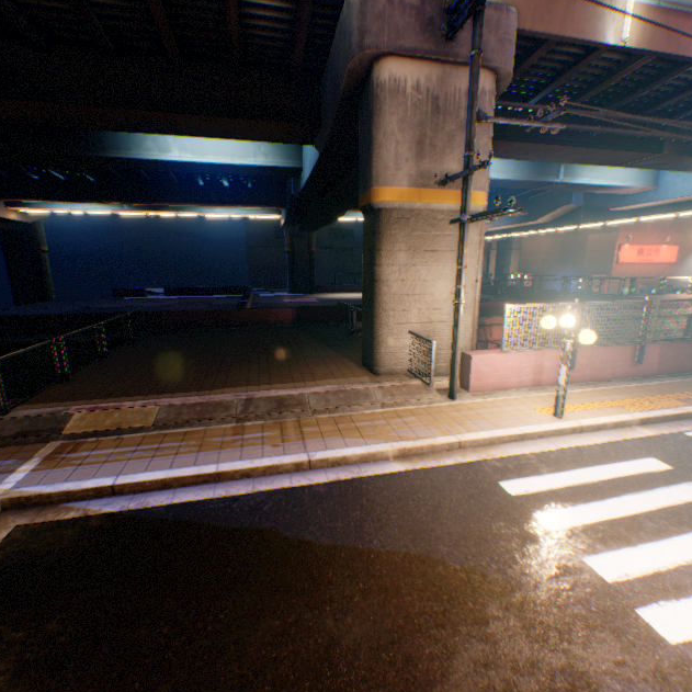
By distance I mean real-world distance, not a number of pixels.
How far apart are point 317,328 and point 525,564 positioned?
14.2 m

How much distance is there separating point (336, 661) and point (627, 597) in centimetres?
311

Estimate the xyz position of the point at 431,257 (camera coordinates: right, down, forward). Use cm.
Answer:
(231, -240, 950)

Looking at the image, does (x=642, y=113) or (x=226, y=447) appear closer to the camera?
(x=226, y=447)

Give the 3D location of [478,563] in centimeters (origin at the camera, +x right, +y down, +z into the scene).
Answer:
(156, 254, 412)

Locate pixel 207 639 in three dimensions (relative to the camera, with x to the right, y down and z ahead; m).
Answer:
(-1.29, 2.75, 3.27)

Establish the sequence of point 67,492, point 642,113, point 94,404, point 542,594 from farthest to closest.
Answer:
point 642,113 → point 94,404 → point 67,492 → point 542,594

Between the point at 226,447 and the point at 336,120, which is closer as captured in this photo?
the point at 226,447

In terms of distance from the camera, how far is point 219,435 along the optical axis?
6776 mm

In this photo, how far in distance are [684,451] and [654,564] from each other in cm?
374

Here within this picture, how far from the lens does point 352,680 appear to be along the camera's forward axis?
9.68 feet

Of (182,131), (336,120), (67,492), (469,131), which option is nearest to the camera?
(67,492)

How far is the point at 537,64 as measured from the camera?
37.3 feet

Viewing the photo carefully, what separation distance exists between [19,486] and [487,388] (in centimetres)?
938

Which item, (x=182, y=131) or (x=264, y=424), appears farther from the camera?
(x=182, y=131)

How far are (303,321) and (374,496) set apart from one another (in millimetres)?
13797

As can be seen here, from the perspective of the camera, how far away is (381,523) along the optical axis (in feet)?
15.6

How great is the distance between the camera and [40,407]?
7.73 metres

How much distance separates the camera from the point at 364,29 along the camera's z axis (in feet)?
25.9

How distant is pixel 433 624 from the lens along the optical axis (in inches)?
134

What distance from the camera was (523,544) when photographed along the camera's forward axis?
4.39 metres

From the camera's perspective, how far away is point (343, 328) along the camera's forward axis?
57.1 feet

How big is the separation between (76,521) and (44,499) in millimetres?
775
